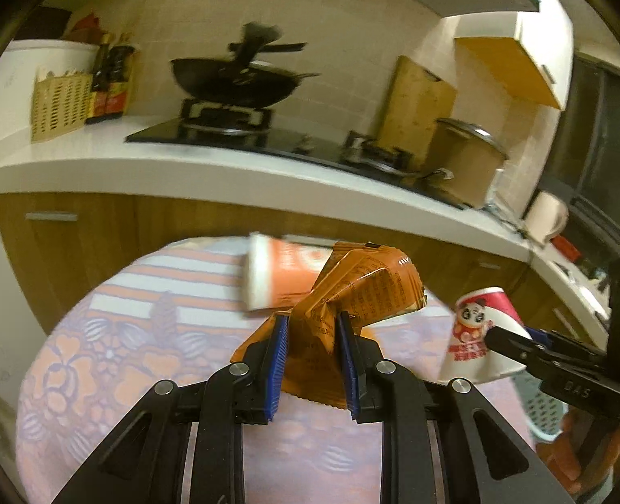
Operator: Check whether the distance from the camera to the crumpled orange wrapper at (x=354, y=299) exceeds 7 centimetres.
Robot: Yes.
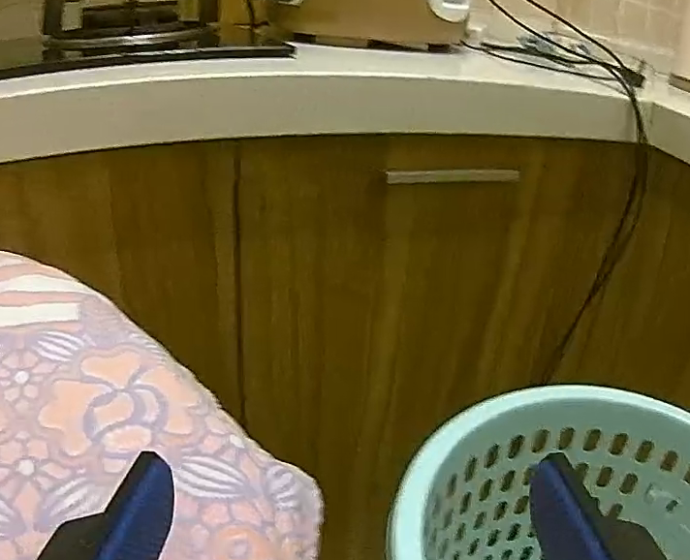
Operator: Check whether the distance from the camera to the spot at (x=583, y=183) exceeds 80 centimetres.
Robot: No.
